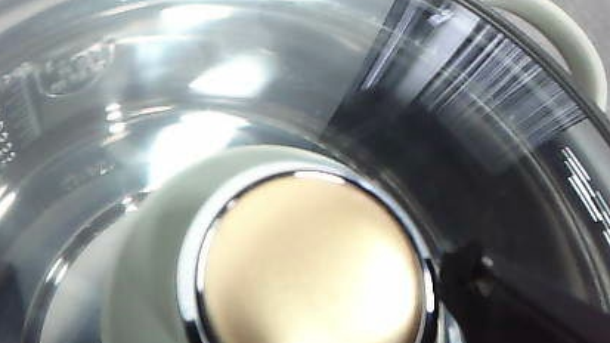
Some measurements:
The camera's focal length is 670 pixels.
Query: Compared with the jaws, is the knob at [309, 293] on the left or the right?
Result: Relative to the gripper, the knob at [309, 293] is on the right.
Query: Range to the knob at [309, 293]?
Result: The depth of the knob at [309, 293] is 11.6 centimeters.
